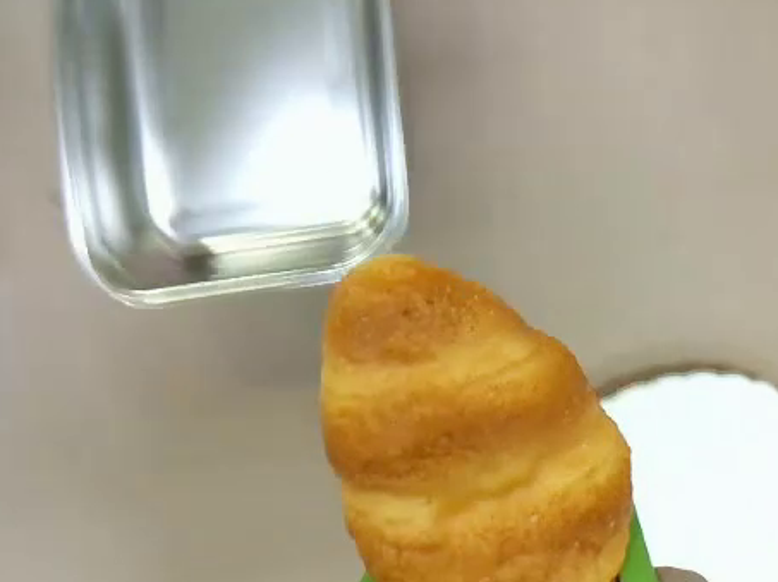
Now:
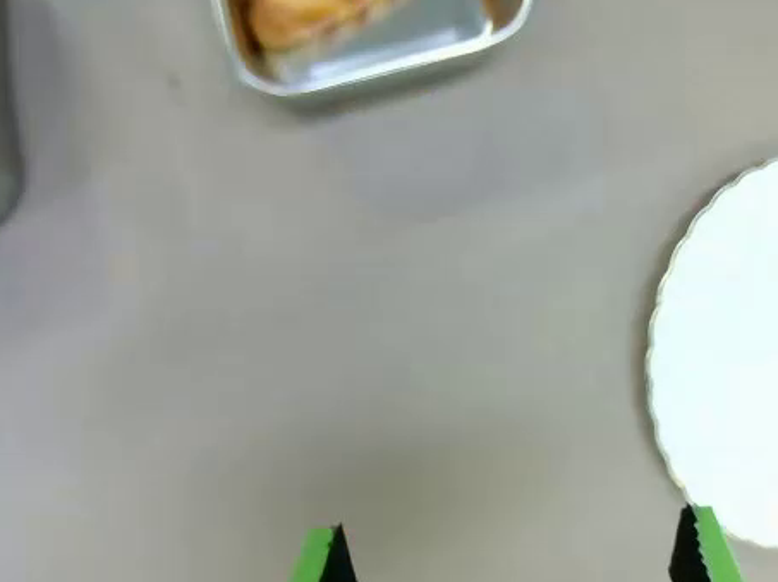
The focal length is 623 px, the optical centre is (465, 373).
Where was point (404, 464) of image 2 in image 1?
[249, 576]
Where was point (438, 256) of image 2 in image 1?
[292, 421]
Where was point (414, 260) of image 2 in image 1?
[269, 420]
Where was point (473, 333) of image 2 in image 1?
[318, 490]
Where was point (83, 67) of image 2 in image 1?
out of view
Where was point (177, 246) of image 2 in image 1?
[58, 365]
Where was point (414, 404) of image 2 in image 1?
[261, 535]
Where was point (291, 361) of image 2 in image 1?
[156, 482]
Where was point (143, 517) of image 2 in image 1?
[38, 566]
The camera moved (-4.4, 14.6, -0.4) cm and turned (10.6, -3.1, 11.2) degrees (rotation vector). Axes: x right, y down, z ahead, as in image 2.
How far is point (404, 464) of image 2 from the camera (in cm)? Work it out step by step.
Match in image 1: (249, 576)
Lens distortion: too large to triangulate
Depth ≈ 30.4 cm
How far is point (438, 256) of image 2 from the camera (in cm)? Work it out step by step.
Match in image 1: (292, 421)
Lens distortion: small
Corrected for the turn = (292, 421) rotated by (-10.6, 3.1, -11.2) degrees = (346, 569)
Shift in y = 569 - 256 = 313 px
Pixels from centre = 569 - 373 = 196 px
Depth = (focal length × move down - pixels from centre × move ahead) / shift = (623 × 14.6 - 196 × (-0.4)) / 313 = (9095.8 - (-78.4)) / 313 = 9174.2 / 313 = 29.3 cm
